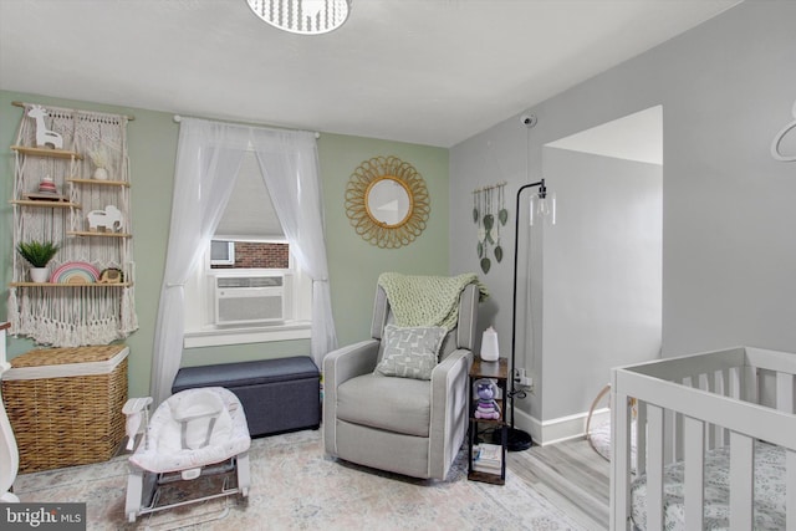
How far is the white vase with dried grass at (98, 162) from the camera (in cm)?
266.8
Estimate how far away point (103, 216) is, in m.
2.697
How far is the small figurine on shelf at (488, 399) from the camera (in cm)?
232.4
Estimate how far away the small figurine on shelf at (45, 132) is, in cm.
253.5
